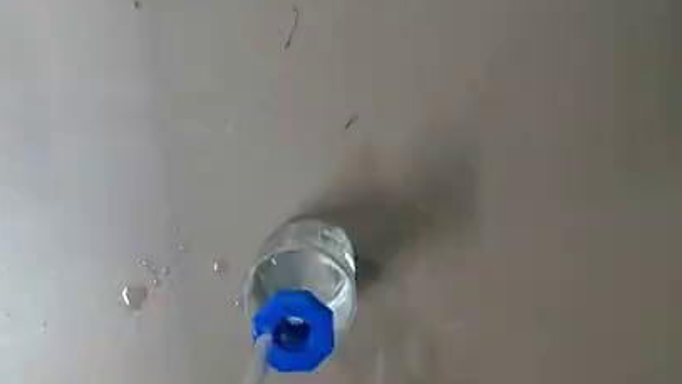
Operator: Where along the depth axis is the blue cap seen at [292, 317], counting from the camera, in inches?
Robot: 10.9 in
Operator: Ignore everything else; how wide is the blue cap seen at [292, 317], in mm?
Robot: 34 mm
